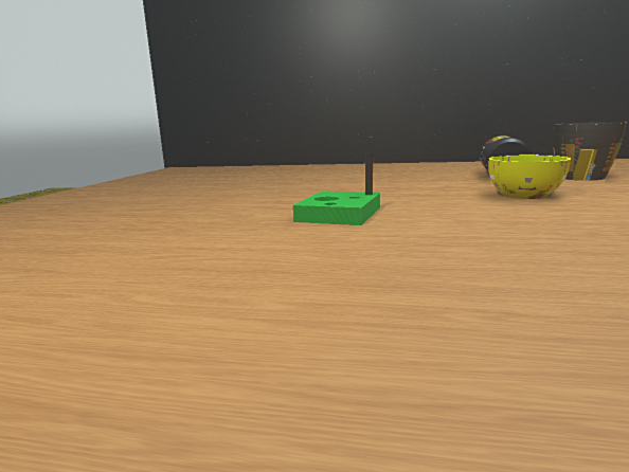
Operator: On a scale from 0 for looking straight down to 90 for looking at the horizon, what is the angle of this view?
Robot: About 75°.
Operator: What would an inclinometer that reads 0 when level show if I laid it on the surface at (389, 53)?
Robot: About 90°.
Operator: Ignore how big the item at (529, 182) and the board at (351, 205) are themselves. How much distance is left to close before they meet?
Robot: About 6.2 in.
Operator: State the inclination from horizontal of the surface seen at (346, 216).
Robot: About 90°.
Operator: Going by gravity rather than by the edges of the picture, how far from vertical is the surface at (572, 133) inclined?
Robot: About 4°.
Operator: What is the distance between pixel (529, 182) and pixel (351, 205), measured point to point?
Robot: About 9.5 in.
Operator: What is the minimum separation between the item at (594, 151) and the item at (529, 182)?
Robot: About 4.5 in.
